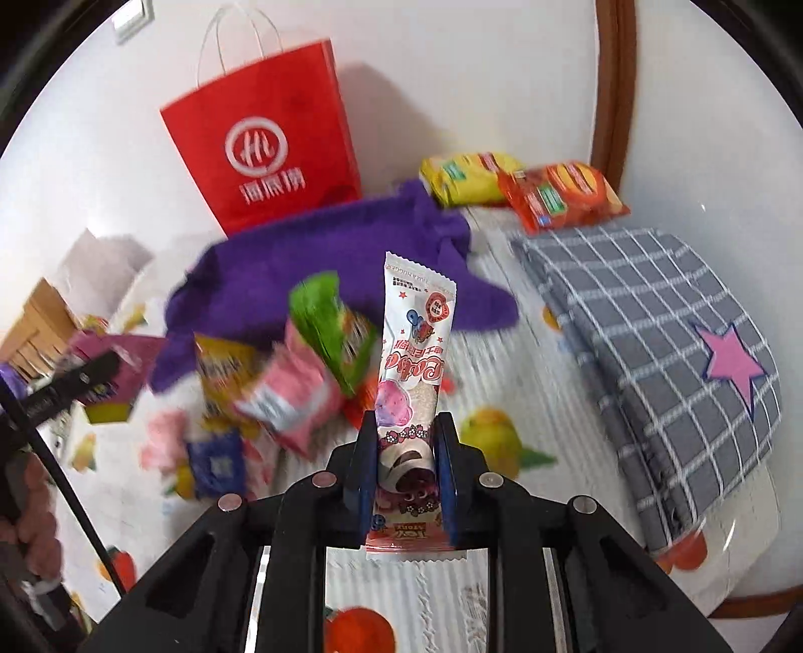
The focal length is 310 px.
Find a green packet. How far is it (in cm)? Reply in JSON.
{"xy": [331, 327], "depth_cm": 21.9}
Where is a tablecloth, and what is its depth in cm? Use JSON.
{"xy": [507, 362], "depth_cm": 24.8}
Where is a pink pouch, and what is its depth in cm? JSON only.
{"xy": [291, 397], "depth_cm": 18.0}
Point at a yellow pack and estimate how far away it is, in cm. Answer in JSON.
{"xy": [467, 176], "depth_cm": 38.8}
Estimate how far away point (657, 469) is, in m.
0.148
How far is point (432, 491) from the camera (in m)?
0.097
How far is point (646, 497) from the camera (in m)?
0.146
